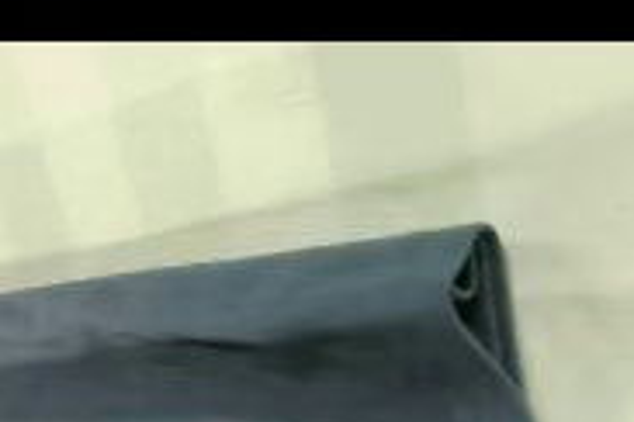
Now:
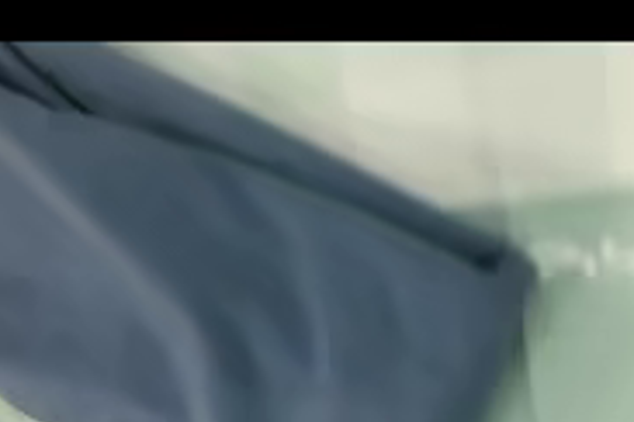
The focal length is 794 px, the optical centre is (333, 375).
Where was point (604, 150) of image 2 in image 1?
out of view
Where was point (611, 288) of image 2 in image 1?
out of view
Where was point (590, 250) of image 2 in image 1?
out of view
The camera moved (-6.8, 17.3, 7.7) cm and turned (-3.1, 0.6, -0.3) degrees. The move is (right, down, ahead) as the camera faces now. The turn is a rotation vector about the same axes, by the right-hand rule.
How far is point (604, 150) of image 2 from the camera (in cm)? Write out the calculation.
Same point in image 1: out of view, so can't triangulate
Depth ≈ 21.4 cm
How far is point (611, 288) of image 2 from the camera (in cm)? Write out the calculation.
Same point in image 1: out of view, so can't triangulate
Depth ≈ 22.5 cm
